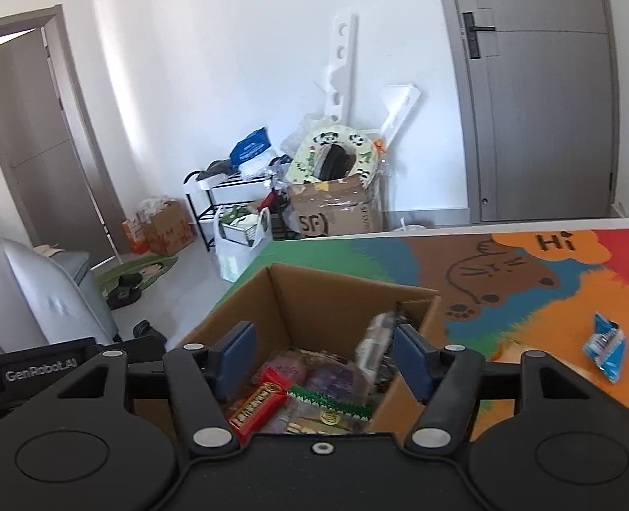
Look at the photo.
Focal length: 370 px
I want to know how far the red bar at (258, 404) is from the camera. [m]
approx. 0.258 metres
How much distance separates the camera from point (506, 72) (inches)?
approx. 56.7 inches
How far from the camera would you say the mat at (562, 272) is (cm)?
approx. 36.5 centimetres
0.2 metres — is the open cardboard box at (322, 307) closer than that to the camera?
no
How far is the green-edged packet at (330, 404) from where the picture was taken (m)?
approx. 0.228 metres
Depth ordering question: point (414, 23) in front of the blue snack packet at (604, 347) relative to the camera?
no
